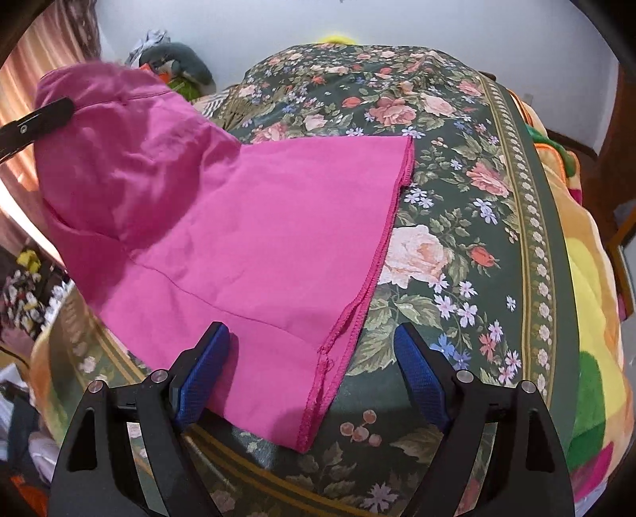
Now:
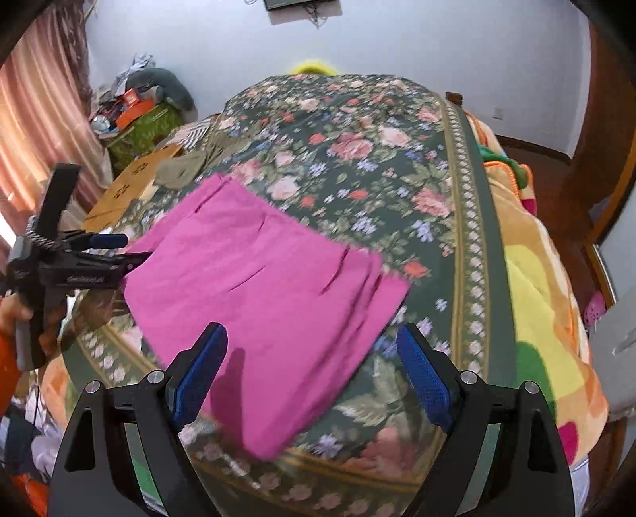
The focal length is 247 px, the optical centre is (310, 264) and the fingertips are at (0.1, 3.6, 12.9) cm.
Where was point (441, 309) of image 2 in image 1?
[511, 309]
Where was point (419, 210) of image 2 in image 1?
[477, 186]
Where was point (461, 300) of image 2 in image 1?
[529, 298]
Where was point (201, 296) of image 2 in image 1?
[219, 282]
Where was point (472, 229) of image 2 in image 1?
[532, 214]
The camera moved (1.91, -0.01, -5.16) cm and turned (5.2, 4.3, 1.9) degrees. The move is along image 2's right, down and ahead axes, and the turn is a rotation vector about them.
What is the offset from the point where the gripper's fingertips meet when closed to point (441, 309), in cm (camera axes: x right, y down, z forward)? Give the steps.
In image 1: (511, 309)
Lens distortion: too large to triangulate
Estimated depth ≈ 18.1 cm
Right of the camera ≈ 10.8 cm
Down from the camera ≈ 3.7 cm
Offset = (right, down, depth) - fingertips = (10.8, 3.7, 18.1) - (0.1, 3.6, 12.9) = (10.7, 0.1, 5.2) cm
If I closed now, would that point be between the fingertips? no
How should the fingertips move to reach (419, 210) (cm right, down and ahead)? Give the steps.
In image 1: (477, 186)
Lens distortion: too large to triangulate
Estimated depth ≈ 25.8 cm
Right of the camera ≈ 12.5 cm
Down from the camera ≈ -6.2 cm
Offset = (right, down, depth) - fingertips = (12.5, -6.2, 25.8) - (0.1, 3.6, 12.9) = (12.4, -9.8, 12.9) cm
If I closed now, would that point be between the fingertips? no
